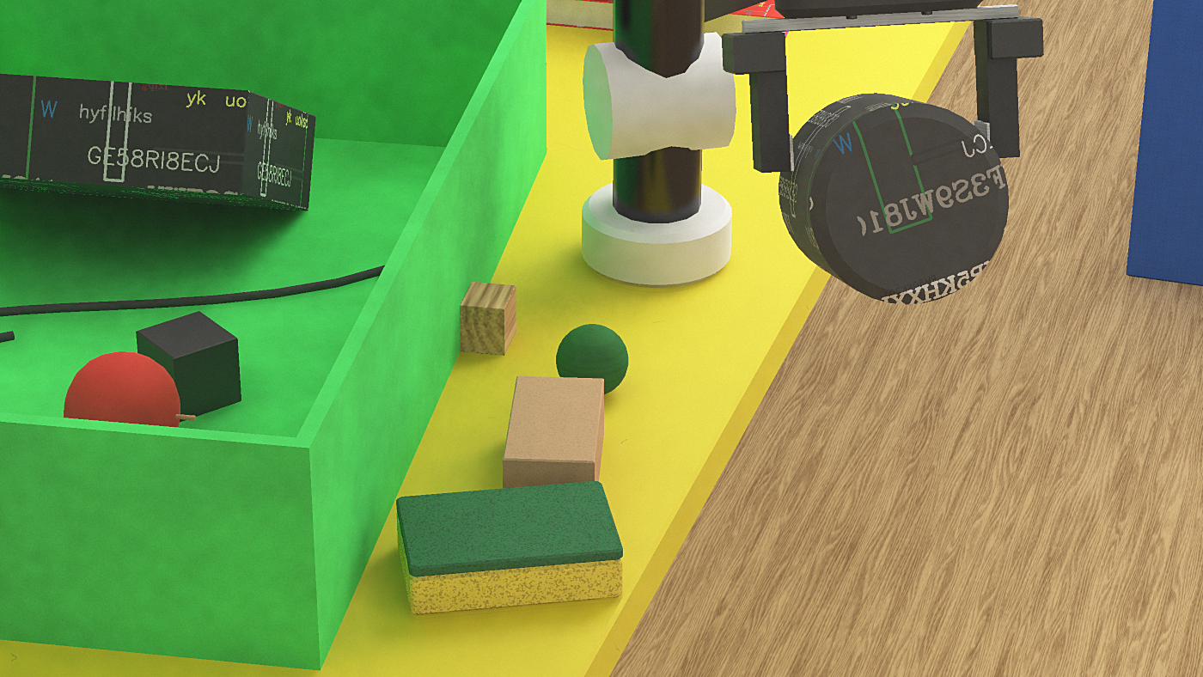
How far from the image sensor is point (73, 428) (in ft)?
4.23

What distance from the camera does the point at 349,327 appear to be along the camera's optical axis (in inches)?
64.17

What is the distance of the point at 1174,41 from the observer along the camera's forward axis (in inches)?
137.77

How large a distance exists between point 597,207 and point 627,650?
1265 mm

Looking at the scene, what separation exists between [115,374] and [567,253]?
363 mm

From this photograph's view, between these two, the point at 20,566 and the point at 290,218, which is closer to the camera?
the point at 20,566

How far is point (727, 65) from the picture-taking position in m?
1.29

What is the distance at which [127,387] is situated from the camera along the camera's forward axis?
4.746 ft

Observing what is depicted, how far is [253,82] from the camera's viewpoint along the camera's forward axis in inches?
73.06

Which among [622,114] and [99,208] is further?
[99,208]

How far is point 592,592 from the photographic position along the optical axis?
54.35 inches

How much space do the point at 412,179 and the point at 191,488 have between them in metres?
0.55

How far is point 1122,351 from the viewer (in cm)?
347.9

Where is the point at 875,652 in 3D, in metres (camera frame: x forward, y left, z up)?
(2.900, -0.279, -0.320)

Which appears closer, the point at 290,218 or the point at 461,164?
the point at 461,164

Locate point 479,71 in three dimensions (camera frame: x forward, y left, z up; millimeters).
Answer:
(1827, 79, 171)

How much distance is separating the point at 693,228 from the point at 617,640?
0.36m
